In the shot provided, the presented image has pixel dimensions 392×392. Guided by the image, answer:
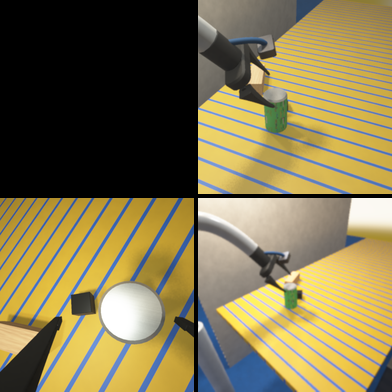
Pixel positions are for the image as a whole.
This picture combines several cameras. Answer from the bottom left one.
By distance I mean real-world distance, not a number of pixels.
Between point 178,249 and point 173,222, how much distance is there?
67 millimetres

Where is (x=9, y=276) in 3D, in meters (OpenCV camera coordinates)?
(-0.265, -0.056, 0.327)

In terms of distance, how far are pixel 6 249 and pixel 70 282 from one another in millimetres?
278

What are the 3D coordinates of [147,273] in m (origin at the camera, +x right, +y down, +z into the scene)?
(0.105, -0.045, 0.248)

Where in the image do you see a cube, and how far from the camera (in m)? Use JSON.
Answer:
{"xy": [83, 304], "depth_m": 0.217}

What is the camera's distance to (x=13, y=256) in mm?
344

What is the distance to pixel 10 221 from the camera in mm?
389

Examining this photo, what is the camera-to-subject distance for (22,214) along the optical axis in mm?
385

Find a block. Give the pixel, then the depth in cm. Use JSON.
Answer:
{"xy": [9, 336], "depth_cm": 22.1}

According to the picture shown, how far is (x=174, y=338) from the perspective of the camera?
8.29 inches

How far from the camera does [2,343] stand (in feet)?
0.721

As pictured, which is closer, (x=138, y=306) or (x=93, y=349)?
(x=138, y=306)

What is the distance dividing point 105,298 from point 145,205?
0.966ft

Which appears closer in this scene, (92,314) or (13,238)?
(92,314)

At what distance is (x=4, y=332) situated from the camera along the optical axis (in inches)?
8.87

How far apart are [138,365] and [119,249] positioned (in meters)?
0.243

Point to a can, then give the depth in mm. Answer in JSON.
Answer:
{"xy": [132, 312], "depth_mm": 118}

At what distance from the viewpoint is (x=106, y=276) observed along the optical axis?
0.866 ft

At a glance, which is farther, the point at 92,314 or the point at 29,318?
the point at 29,318

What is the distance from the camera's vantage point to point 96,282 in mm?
265
